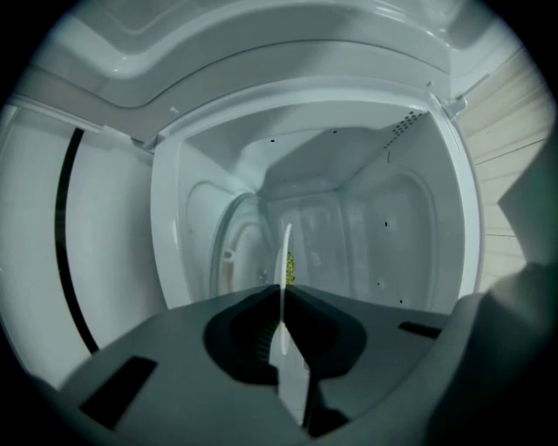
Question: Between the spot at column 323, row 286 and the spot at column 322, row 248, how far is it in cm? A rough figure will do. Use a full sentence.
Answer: The direct distance between the spot at column 322, row 248 and the spot at column 323, row 286 works out to 9 centimetres.

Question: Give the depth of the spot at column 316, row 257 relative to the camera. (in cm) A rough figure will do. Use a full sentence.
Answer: The camera sees the spot at column 316, row 257 at a depth of 28 centimetres.

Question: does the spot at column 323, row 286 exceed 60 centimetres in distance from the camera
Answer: No.

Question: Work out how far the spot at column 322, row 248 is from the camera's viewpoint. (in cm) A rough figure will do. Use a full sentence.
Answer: The spot at column 322, row 248 lies at roughly 28 centimetres from the camera.

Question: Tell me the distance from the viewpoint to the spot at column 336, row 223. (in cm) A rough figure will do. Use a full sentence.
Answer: From the viewpoint of this photo, the spot at column 336, row 223 is 28 centimetres away.

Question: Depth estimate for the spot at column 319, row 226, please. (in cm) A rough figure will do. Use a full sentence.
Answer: From the lens, the spot at column 319, row 226 is about 28 centimetres away.

